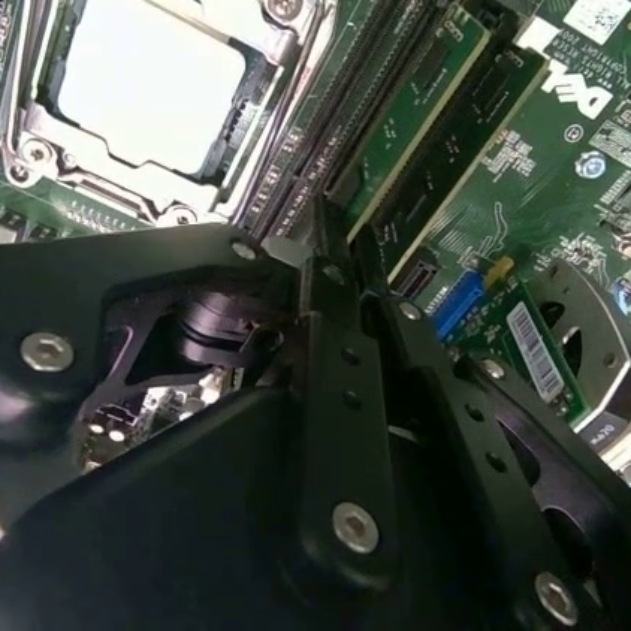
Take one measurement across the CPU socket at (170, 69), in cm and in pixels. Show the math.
Physical size ≈ 7.7 cm
Edges: (23, 43), (304, 93)
Apparent size = √((304 − 23)² + (93 − 43)²) = 285 px
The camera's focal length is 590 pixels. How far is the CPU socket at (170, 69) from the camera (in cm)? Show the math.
Distance = focal length × physical size ÷ apparent size = 590 × 7.7 ÷ 285 = 15.9 cm
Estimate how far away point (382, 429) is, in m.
0.08
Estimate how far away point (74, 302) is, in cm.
8.0
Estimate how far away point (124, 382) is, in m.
0.10
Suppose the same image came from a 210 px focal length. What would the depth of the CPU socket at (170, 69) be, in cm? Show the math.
Distance = focal length × physical size ÷ apparent size = 210 × 7.7 ÷ 285 = 5.7 cm
